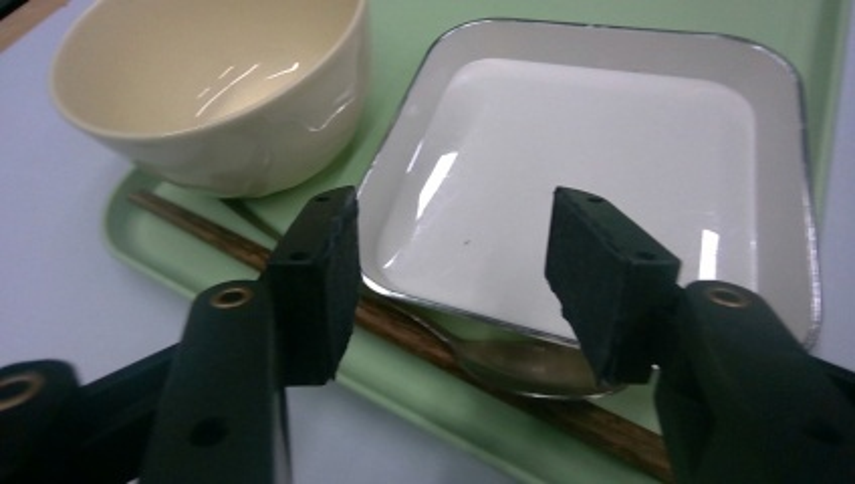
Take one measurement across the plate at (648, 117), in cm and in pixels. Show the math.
Actual size ≈ 16.9 cm
Opposite edges: (364, 179), (805, 183)
Apparent size = √((805 − 364)² + (183 − 179)²) = 441 px
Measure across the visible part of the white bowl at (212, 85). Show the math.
Actual size ≈ 11.0 cm
Opposite edges: (53, 98), (363, 98)
Apparent size = 363 − 53 = 310 px
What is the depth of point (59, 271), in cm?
19.8
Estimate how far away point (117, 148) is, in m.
0.15
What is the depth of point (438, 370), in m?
0.15
